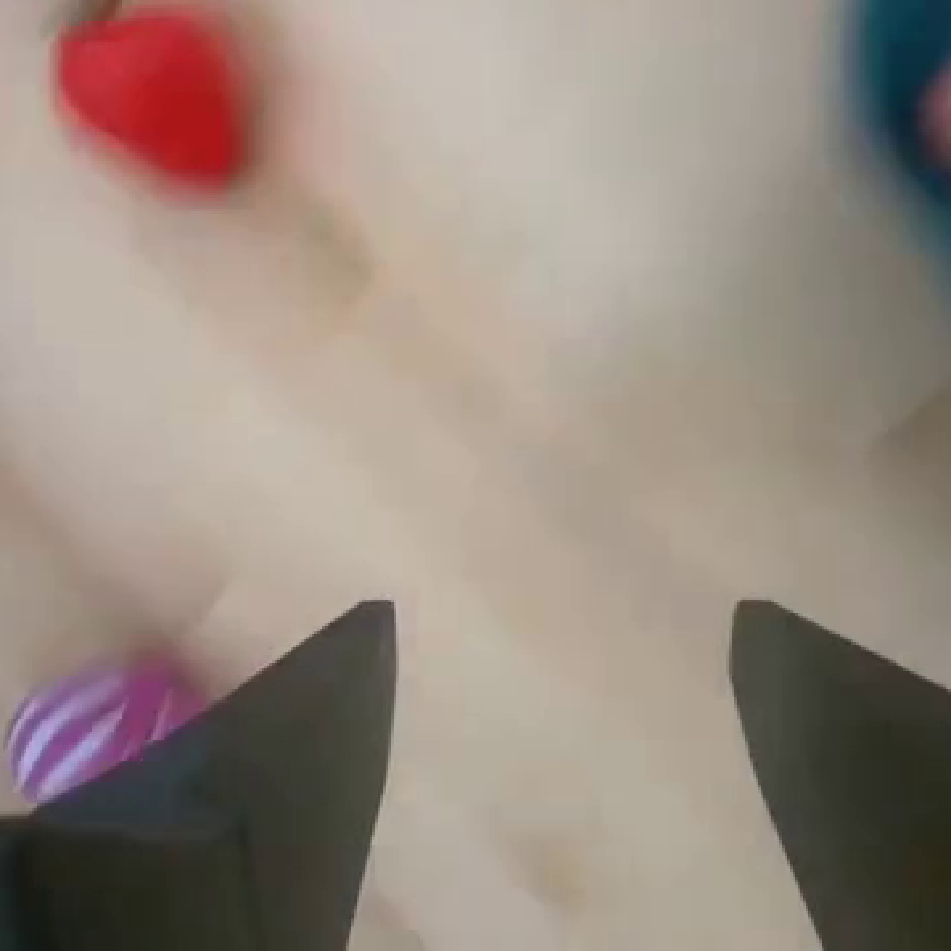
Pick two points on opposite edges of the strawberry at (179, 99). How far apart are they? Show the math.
Real span ≈ 3.7 cm
Opposite edges: (72, 120), (246, 86)
Apparent span = sqrt((246 - 72)^2 + (120 - 86)^2) = 177 px
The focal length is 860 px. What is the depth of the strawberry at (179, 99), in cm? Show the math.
Depth = focal length * real span / apparent span = 860 * 3.7 / 177 = 18.0 cm
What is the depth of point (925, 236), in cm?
15.9
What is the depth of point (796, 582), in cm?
18.1
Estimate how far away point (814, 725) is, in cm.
8.4
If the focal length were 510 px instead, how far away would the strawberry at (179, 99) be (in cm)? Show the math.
Depth = focal length * real span / apparent span = 510 * 3.7 / 177 = 10.7 cm
